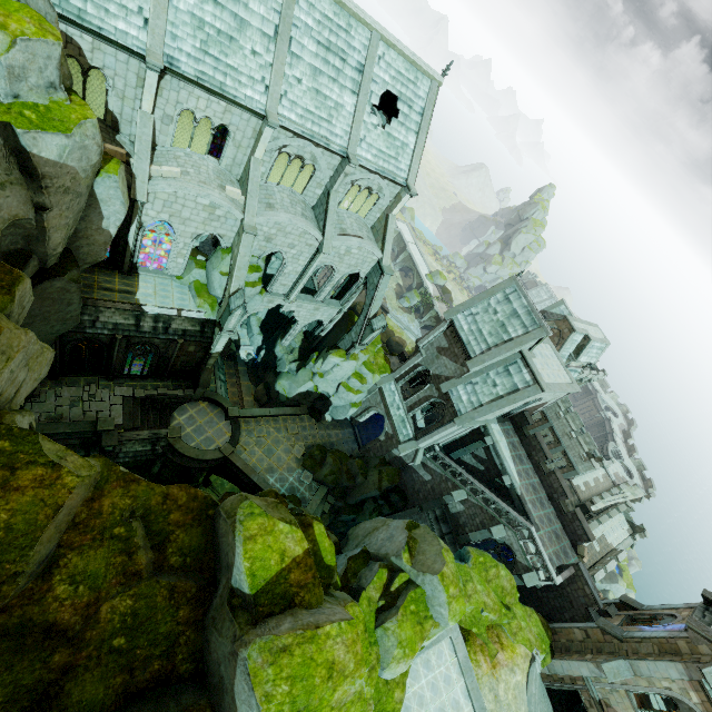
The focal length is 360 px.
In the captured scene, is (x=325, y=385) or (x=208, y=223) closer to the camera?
(x=208, y=223)

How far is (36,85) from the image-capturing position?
10586 millimetres

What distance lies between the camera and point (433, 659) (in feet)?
57.0

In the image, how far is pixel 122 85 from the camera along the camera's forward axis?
17.8 m

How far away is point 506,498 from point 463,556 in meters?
8.03

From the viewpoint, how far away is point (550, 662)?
73.7 feet

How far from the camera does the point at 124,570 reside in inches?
414

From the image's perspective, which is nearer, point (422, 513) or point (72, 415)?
point (72, 415)

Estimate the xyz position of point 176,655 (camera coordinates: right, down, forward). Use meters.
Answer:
(-5.03, 8.39, 9.96)

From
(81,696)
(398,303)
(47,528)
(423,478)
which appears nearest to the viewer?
(81,696)

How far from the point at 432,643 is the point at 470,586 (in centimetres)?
456

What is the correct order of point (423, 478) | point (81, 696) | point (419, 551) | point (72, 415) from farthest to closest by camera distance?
point (423, 478)
point (72, 415)
point (419, 551)
point (81, 696)

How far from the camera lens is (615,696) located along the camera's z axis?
20312 mm

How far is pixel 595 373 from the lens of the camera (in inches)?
2322

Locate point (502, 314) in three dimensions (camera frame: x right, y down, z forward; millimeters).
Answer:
(11461, -3268, 27891)

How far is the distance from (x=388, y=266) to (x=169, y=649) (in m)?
26.5

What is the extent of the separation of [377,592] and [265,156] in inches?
1016

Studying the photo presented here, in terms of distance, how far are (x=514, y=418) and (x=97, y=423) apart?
32908 mm

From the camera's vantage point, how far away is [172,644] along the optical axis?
32.9 ft

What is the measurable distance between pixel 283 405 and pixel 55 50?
3166cm

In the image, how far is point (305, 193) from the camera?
86.2ft

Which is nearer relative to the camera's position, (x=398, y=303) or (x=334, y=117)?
(x=334, y=117)

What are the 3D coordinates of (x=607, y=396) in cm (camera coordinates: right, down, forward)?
(5472, 882, 7731)
